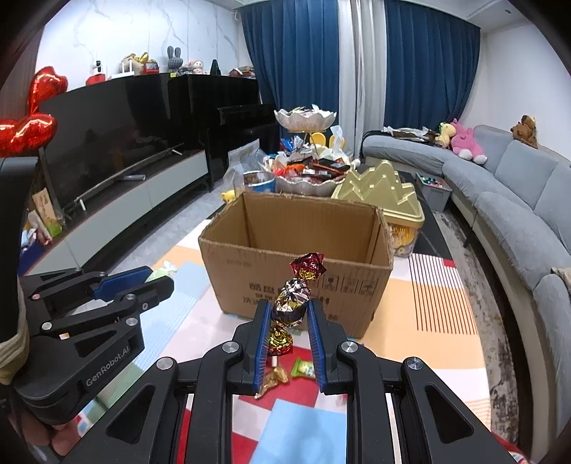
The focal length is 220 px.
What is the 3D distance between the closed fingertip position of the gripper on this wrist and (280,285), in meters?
0.132

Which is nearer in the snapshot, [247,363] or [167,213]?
[247,363]

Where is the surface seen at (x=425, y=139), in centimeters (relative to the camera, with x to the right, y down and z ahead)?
(134.0, -104.5, 166.3)

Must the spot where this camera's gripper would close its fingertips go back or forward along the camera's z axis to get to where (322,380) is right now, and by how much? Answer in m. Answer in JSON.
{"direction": "back", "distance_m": 0.061}

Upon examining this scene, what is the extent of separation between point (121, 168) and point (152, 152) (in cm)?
31.8

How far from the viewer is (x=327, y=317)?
276 millimetres

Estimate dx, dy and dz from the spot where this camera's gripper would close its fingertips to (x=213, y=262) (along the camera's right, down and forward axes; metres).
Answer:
(-0.097, -0.016, 0.139)

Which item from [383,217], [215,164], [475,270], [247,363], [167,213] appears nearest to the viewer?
[247,363]

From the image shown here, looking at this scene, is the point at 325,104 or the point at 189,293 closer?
the point at 189,293

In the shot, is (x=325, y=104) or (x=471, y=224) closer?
(x=471, y=224)

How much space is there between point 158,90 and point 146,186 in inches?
33.70

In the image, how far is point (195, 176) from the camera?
1583 millimetres

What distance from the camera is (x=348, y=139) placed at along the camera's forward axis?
7.642 feet

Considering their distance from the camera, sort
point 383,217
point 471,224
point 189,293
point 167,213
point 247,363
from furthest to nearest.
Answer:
1. point 167,213
2. point 471,224
3. point 189,293
4. point 383,217
5. point 247,363

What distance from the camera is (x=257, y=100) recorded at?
2.425 metres

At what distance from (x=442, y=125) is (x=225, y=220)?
8.727ft

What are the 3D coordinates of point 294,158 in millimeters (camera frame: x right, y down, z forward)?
(22, -302, 719)

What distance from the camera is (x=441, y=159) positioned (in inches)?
56.97

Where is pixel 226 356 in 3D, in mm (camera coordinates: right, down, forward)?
(-23, 41, 72)

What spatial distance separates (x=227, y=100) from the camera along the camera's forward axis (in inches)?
74.32

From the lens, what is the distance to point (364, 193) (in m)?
0.423

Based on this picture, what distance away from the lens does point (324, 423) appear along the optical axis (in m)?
0.201

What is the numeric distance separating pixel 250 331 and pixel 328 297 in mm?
174

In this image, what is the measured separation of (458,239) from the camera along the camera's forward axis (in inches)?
45.48

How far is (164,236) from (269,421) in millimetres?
1378

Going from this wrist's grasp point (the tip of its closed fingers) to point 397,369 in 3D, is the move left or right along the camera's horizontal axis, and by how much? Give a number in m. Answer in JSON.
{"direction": "right", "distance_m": 0.041}

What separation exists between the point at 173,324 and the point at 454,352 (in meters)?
0.474
